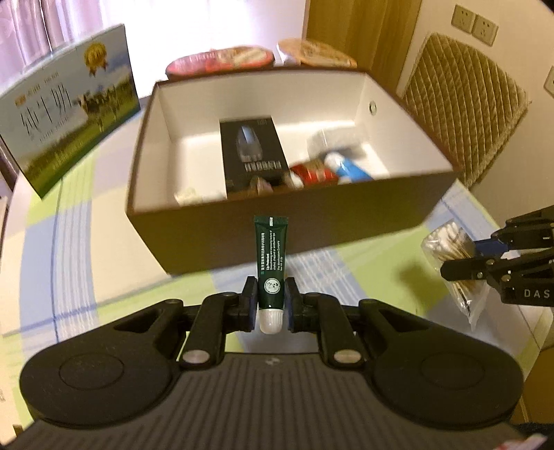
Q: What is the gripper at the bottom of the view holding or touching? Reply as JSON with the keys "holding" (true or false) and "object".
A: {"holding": true, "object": "slim dark green item with a white end"}
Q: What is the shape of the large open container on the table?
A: Rectangular
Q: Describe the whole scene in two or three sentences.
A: A table with a pale striped cloth holds a large open box with several items inside it. A black gripper at the bottom of the view has a slim dark green item between its fingers, and another robotic gripper is at the right near a shiny clear or silvery wrapper. A woven chair back and a picture of a grassy landscape are also in view.
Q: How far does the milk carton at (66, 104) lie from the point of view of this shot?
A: approximately 0.28 m
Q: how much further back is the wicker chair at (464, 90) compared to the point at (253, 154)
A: approximately 0.26 m
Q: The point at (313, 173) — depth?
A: approximately 0.33 m
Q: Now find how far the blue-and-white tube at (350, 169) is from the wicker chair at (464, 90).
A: approximately 0.66 m
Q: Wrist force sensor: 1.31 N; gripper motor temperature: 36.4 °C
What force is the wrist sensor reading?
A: 1.31 N
